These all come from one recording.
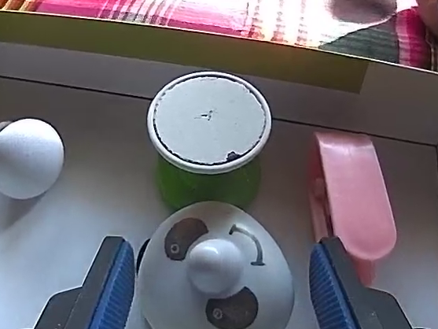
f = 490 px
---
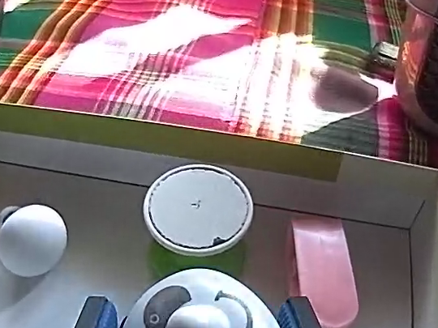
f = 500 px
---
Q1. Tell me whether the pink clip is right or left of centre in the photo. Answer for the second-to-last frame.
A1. right

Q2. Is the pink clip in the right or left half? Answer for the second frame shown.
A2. right

